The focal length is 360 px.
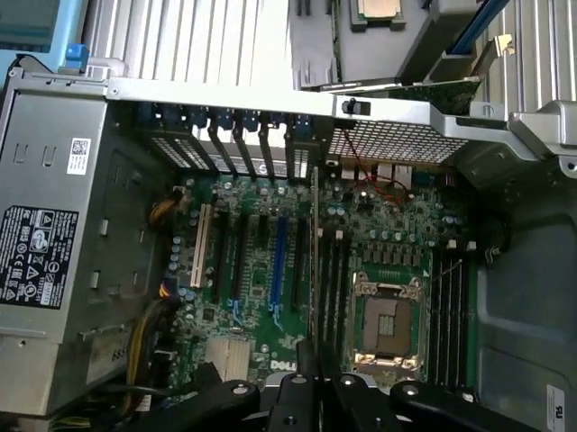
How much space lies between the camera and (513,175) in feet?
0.917

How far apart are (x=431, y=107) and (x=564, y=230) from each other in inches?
5.33

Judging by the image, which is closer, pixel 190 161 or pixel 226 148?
pixel 226 148

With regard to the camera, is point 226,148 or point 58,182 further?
point 226,148

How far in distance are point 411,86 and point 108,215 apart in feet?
0.926

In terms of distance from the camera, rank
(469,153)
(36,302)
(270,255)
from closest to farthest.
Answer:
(36,302)
(469,153)
(270,255)

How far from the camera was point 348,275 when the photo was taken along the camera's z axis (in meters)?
0.371

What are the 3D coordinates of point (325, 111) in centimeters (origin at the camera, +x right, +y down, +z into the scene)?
(2.6, -7.4, 23.9)

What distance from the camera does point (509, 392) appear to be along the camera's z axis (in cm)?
29.9

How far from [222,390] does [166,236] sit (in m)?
0.296

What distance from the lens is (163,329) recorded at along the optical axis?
0.345 meters

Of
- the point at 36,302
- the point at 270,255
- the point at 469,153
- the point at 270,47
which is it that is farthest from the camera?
the point at 270,47

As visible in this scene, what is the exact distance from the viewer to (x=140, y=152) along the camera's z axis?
0.302 metres

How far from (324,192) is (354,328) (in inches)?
5.76

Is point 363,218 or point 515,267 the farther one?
point 363,218

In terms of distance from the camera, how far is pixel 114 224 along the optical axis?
273 millimetres

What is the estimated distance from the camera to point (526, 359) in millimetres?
284

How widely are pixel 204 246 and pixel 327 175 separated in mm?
152

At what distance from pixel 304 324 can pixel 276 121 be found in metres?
0.207

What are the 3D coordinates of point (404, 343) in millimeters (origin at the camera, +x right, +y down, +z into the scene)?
(118, 125, 358)

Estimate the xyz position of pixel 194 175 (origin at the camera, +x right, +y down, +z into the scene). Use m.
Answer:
(-0.103, -0.050, 0.392)

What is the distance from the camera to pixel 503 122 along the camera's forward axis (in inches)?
9.95

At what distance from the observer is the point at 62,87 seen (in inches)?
9.63
